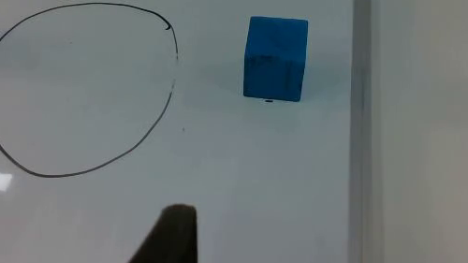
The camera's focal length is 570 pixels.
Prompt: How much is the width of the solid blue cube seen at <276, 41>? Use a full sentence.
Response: To grasp the solid blue cube seen at <276, 41>, the gripper must open about 4.8 cm.

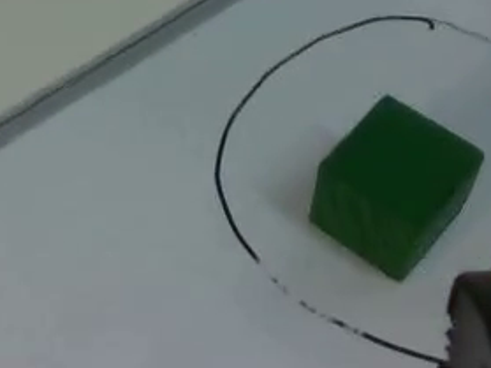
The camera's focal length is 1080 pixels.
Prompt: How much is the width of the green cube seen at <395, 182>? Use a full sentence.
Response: To grasp the green cube seen at <395, 182>, the gripper must open about 5.6 cm.

